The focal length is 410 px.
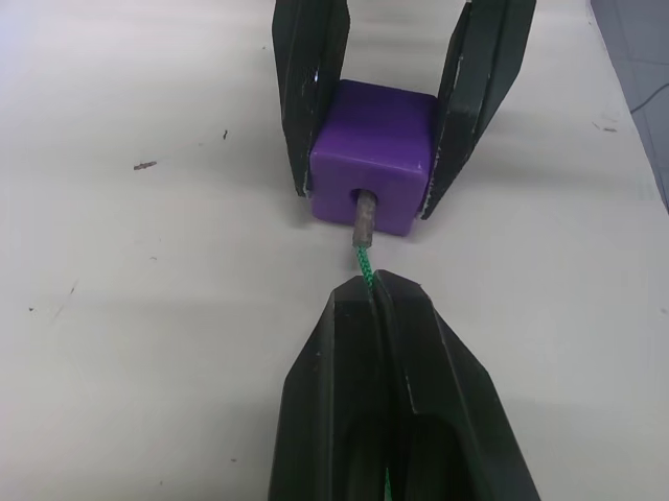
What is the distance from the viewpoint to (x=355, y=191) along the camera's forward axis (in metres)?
0.107

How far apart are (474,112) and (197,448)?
0.314ft

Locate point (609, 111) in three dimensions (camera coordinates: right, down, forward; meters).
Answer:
(0.101, -0.050, 0.148)

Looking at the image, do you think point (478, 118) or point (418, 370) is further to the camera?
point (478, 118)

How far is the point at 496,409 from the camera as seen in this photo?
61 mm

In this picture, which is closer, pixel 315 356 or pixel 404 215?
pixel 315 356

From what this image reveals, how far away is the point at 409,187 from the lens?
0.100 meters

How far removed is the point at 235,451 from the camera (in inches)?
3.43

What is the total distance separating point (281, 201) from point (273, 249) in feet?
0.055

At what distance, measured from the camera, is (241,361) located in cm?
9.7

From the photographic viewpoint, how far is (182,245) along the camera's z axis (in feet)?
0.379

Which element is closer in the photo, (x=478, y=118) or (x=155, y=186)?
(x=478, y=118)

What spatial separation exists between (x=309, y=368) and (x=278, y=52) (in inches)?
2.91

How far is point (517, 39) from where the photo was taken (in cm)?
9.1

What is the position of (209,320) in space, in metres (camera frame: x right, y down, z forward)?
(-0.031, 0.018, 0.103)

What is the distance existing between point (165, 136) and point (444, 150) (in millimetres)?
94

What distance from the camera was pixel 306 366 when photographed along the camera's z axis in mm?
67
